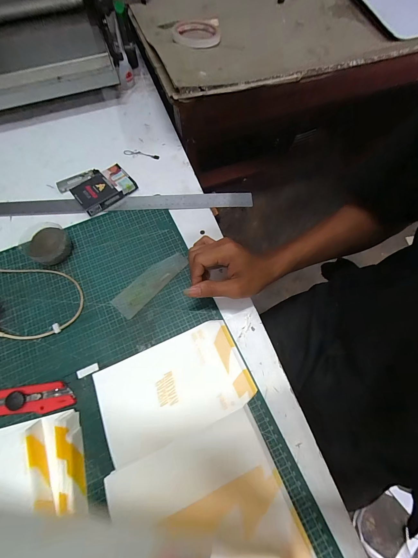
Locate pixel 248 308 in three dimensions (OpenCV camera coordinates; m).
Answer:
(0.056, 0.042, 0.368)

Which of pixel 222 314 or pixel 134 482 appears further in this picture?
pixel 222 314

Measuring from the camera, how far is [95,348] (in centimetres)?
34.9

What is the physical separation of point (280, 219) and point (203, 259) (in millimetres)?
1055

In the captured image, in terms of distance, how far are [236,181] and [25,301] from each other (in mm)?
961

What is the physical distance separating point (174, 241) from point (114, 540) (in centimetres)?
34.0

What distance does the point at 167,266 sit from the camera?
1.300 ft

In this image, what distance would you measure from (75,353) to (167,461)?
18.1cm

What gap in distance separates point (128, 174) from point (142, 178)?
27 millimetres

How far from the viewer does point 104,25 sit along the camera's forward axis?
533mm

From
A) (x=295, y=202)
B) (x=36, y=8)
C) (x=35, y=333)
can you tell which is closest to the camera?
(x=35, y=333)

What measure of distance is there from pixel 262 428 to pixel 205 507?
0.098 m

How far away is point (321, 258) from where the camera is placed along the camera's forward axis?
1.285 ft

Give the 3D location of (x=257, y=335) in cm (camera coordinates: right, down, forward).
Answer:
(6.7, 7.8, 35.4)

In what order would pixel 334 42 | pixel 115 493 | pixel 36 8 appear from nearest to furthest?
pixel 115 493 → pixel 334 42 → pixel 36 8

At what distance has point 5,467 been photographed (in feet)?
0.961

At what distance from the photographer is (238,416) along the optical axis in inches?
11.98

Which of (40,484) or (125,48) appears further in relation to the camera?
(125,48)

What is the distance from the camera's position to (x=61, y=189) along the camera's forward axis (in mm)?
466

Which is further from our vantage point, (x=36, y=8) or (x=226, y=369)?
(x=36, y=8)

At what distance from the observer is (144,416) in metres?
0.308

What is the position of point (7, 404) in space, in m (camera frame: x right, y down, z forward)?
(-0.245, 0.152, 0.309)

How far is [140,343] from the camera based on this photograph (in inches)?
13.73
